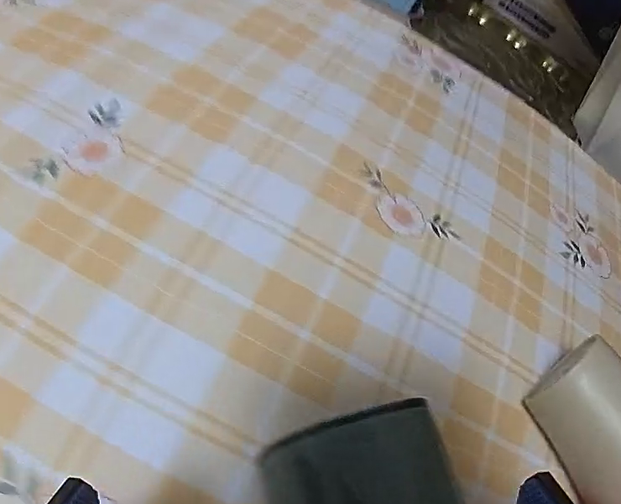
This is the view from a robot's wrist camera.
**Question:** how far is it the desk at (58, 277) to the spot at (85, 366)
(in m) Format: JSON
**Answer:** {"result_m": 0.041}

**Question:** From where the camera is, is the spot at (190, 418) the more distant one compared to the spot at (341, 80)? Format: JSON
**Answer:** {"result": false}

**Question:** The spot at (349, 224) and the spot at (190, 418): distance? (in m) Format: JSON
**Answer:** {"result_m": 0.132}

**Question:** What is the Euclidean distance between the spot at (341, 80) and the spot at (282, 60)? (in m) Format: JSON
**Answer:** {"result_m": 0.042}

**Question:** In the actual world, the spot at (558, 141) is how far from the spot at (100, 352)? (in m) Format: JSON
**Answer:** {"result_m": 0.413}

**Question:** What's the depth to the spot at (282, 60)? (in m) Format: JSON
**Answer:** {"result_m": 0.330}

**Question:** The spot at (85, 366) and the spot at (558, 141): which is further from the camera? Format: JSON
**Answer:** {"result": "spot at (558, 141)"}

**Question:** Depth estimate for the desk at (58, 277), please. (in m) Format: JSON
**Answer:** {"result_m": 0.198}

